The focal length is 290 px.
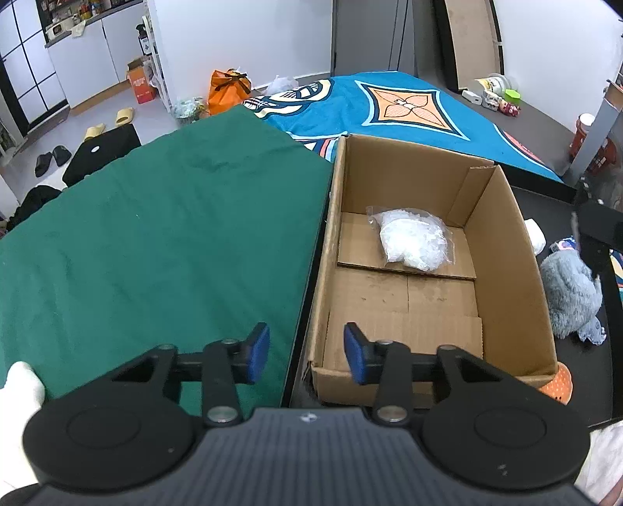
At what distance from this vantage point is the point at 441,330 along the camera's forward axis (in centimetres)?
21.9

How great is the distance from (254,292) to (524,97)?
103.5 centimetres

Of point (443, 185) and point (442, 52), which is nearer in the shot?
point (443, 185)

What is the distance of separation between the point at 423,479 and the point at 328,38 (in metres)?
1.745

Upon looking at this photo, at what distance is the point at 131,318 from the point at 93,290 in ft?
0.245

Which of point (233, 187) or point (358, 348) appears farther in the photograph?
point (233, 187)

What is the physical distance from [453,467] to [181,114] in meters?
1.340

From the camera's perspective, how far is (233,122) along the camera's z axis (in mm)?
431

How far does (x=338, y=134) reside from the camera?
40.1 cm

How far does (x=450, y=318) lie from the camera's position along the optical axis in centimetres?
22.5

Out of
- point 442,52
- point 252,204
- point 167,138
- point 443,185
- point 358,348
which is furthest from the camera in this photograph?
point 442,52

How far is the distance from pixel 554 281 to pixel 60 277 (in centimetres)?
55.9

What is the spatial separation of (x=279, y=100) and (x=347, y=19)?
1.158 m

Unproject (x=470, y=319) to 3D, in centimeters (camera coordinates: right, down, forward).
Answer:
(14.3, 5.1, 22.1)

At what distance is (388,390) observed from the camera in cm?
6.9

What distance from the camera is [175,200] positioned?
0.336 metres

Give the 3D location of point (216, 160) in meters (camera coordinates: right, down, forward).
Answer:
(-0.127, -0.139, 0.375)

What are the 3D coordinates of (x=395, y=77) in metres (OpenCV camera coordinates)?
(0.195, -0.404, 0.527)

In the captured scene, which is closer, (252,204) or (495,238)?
(495,238)

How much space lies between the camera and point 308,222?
30.8cm

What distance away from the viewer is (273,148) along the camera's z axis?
0.384 meters

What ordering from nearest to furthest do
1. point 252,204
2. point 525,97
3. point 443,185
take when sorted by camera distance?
point 443,185
point 252,204
point 525,97

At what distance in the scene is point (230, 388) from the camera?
69mm
